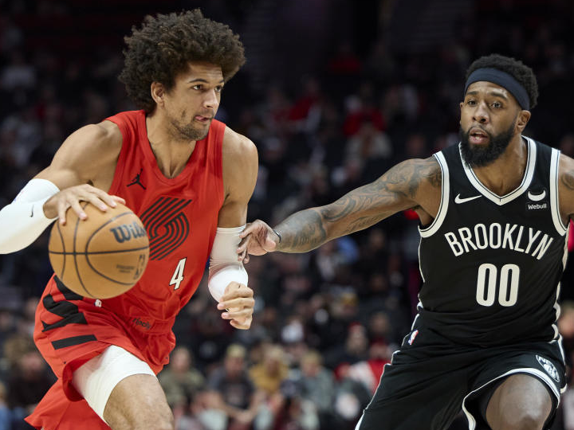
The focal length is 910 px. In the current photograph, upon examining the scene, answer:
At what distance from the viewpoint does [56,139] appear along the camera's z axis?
47.2 ft

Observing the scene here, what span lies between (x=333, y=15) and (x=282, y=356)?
9.67 metres

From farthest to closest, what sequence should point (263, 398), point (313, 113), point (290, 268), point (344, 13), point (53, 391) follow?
point (344, 13), point (313, 113), point (290, 268), point (263, 398), point (53, 391)

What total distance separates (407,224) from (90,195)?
9.27 meters

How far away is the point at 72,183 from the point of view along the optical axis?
4.04 m

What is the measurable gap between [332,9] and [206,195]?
583 inches

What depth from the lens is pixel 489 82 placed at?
4.64 meters

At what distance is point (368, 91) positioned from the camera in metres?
15.0

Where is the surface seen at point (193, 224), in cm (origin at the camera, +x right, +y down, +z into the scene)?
(-45, 4, 439)

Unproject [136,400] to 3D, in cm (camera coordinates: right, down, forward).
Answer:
(-63, 78, 381)

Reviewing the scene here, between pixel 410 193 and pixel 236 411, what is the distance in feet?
20.4

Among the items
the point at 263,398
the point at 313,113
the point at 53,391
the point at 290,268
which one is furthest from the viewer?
the point at 313,113

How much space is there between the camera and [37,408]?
437 centimetres

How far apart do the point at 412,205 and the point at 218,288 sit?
1102 millimetres

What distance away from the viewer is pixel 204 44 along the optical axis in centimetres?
431

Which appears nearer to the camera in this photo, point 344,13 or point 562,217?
point 562,217

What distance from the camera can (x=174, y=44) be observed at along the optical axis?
4339 millimetres

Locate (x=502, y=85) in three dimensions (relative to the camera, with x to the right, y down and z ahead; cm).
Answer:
(110, -66, 463)

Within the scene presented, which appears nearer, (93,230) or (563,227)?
(93,230)

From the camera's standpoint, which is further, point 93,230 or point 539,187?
point 539,187

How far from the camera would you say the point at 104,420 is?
4093 mm

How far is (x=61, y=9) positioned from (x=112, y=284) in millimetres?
15922

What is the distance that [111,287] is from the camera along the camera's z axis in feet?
12.4
